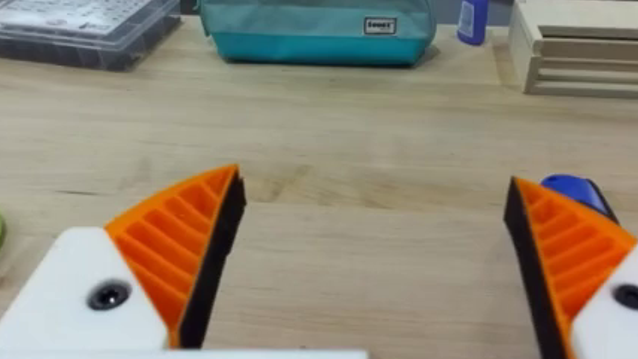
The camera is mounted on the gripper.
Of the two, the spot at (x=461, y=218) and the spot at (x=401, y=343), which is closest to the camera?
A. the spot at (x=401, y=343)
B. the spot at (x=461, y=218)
A.
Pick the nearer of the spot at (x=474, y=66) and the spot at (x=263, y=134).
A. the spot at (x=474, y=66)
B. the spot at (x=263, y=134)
B.
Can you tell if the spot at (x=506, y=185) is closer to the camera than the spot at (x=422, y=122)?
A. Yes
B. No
A.
